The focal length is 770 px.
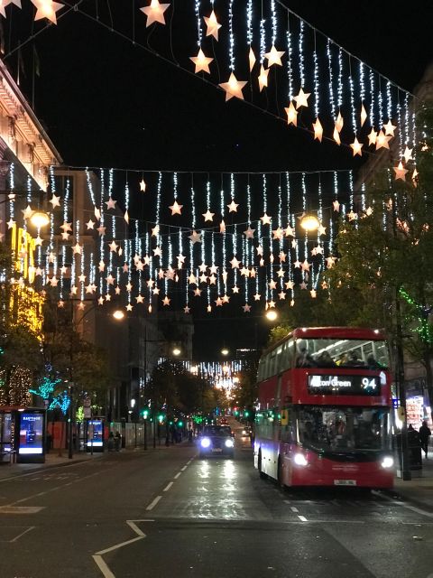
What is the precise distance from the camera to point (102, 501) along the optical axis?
18328 mm

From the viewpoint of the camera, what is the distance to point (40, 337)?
45719 millimetres

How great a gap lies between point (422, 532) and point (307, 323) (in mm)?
39530

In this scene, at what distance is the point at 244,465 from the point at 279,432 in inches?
602

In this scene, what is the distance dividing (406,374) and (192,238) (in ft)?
87.4

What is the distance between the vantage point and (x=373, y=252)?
2569 centimetres

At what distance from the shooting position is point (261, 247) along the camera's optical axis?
3259 cm

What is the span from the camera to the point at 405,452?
24.0 metres

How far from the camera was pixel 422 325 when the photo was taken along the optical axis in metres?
24.5

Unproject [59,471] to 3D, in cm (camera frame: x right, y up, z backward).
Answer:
(-672, -780, -3278)

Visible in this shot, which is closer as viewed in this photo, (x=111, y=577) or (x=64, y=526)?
(x=111, y=577)

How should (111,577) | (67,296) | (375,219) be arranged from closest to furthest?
(111,577), (375,219), (67,296)

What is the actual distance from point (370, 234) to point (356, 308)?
32.2 feet

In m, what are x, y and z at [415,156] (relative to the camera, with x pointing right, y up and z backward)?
(5.46, 3.63, -21.08)

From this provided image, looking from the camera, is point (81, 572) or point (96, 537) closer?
point (81, 572)

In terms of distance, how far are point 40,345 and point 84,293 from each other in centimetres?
2500

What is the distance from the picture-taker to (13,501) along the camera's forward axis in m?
18.6

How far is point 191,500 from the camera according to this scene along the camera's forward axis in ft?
60.8

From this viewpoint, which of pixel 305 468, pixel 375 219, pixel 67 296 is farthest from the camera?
pixel 67 296

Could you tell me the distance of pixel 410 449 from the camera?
25750 mm

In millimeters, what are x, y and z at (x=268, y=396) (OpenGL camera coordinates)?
(1691, -3484, -25016)

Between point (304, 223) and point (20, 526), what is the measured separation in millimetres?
12224

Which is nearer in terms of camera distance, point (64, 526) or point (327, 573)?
point (327, 573)
